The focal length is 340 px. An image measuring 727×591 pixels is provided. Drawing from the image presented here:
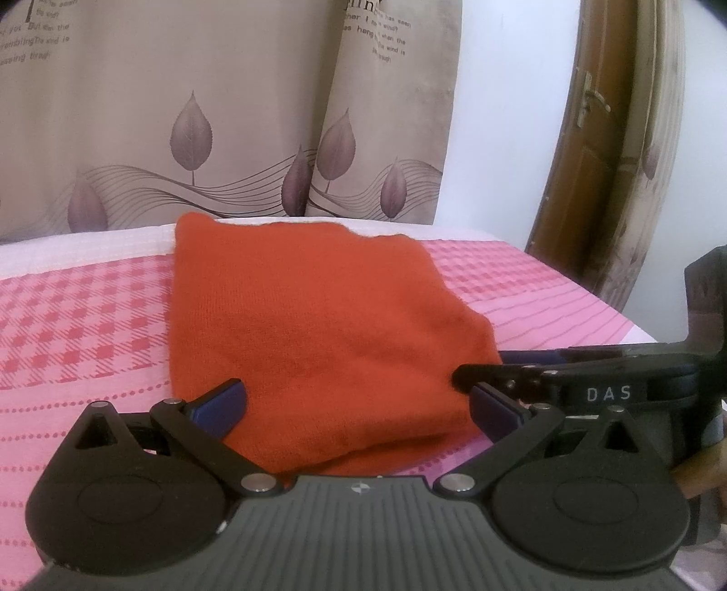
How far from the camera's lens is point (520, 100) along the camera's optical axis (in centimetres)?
53.9

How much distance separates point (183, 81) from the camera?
273 mm

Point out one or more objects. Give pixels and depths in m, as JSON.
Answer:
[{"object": "brown wooden door", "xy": [591, 158], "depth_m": 0.785}, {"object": "orange knitted garment", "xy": [318, 327], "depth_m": 0.169}, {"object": "beige curtain", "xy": [205, 136], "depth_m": 0.324}, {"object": "pink checked bedspread", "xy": [82, 355], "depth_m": 0.155}]

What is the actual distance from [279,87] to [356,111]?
98 mm

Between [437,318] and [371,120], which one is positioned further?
[371,120]

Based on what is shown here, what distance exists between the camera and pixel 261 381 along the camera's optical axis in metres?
0.146

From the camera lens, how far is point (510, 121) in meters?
0.556

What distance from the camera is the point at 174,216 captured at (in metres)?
0.356

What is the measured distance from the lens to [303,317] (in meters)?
0.169

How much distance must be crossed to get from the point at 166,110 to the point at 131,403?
1.032 feet

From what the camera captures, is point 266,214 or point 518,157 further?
point 518,157

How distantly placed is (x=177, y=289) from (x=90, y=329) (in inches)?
3.36

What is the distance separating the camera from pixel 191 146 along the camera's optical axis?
32.1 centimetres

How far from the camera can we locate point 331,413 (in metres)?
0.142

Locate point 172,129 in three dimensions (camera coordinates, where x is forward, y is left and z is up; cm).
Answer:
(29.9, 21.1, 19.5)

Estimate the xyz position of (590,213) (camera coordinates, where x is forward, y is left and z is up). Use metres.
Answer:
(0.941, -0.802, 0.310)

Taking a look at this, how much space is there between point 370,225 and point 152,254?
291 mm

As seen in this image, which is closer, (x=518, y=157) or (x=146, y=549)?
(x=146, y=549)
